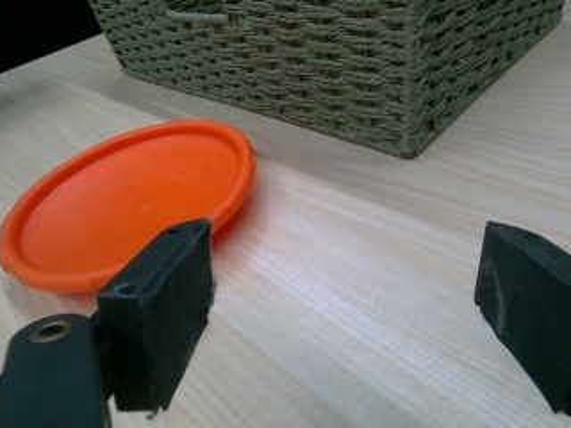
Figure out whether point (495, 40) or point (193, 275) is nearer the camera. Looking at point (193, 275) and point (495, 40), the camera sits closer to point (193, 275).
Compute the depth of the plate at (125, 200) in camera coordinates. The plate at (125, 200) is at a depth of 25.1 cm.
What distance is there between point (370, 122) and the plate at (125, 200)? Point (370, 122) and the plate at (125, 200) are 16.1 cm apart.
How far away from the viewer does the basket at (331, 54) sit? Seen from the camera, the basket at (331, 54) lies at a depth of 22.8 cm.
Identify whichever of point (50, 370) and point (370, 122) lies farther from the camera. From the camera's viewpoint, the farther of point (50, 370) and point (370, 122) is point (370, 122).
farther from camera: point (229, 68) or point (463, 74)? In terms of distance to the camera, between point (229, 68) and point (463, 74) the larger belongs to point (229, 68).
